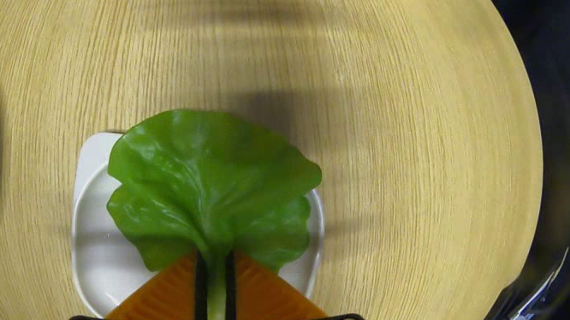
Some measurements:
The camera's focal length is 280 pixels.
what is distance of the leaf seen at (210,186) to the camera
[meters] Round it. 0.13m
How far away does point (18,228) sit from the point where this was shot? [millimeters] 117mm
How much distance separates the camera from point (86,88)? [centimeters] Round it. 13cm
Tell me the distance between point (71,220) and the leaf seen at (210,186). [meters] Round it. 0.09m
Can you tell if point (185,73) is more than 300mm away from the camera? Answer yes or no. no
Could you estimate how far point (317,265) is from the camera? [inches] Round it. 6in
